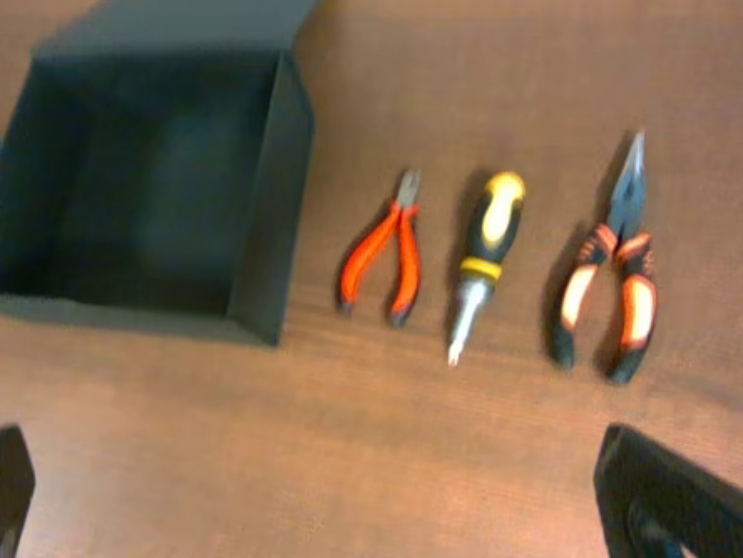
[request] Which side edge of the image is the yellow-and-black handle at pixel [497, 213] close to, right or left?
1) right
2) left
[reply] 1
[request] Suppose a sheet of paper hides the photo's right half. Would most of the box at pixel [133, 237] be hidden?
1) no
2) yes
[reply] 1
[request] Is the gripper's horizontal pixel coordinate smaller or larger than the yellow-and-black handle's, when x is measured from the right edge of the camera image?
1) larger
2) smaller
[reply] 1
